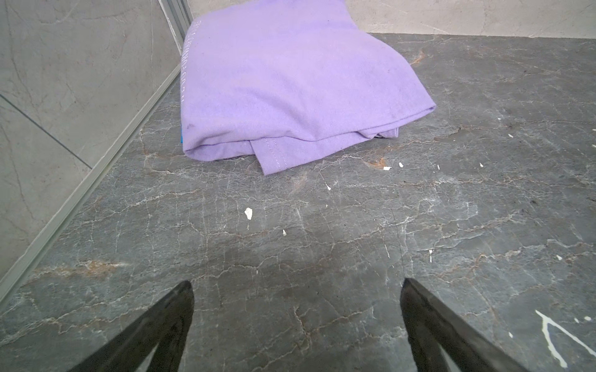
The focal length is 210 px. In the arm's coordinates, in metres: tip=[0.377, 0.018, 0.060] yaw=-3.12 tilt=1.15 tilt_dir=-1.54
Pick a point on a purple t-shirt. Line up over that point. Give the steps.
Purple t-shirt: at (295, 87)
Where the gripper would land: (300, 312)
Gap right in the image: about -0.001 m
Gap up in the image: about 0.165 m
Image right, in the arm's axes = (cos(yaw), sin(yaw)) = (cos(-3.12), sin(-3.12)) = (-1.000, -0.022)
Image up, in the arm's axes = (-sin(yaw), cos(yaw)) = (0.022, -1.000)
Move = gap right * image right + gap up * image up = -0.001 * (-1.000, -0.022) + 0.165 * (0.022, -1.000) = (0.005, -0.165) m
Target = tip + move = (0.377, 0.018) + (0.005, -0.165) = (0.382, -0.147) m
Distance to move = sqrt(0.005^2 + (-0.165)^2) = 0.165 m
Lined up before the move (within 0.02 m)? 0.165 >= 0.02, so no
